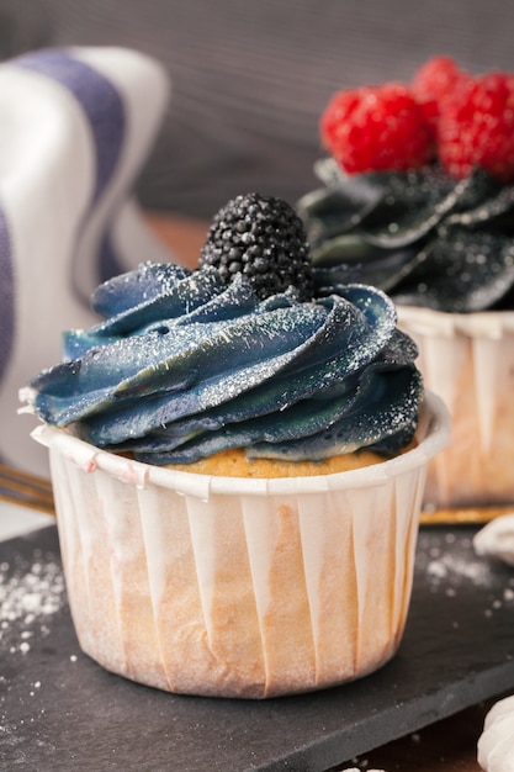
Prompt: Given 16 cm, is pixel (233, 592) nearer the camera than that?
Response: no

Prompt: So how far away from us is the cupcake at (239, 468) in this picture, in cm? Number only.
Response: 32.7

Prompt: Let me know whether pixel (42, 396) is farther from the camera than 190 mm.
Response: yes

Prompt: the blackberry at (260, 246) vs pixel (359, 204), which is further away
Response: pixel (359, 204)

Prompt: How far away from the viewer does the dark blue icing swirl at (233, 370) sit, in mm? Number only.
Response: 328

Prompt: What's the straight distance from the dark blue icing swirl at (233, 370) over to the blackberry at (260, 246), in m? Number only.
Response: 0.023

